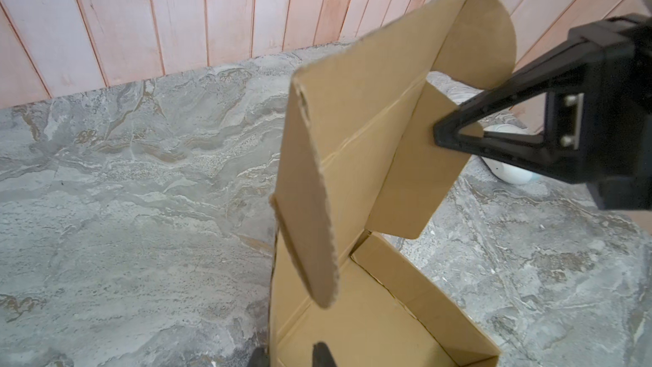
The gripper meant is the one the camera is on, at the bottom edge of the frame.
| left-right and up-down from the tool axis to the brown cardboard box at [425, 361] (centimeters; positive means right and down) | +13, +17 |
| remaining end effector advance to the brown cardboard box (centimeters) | 12 |
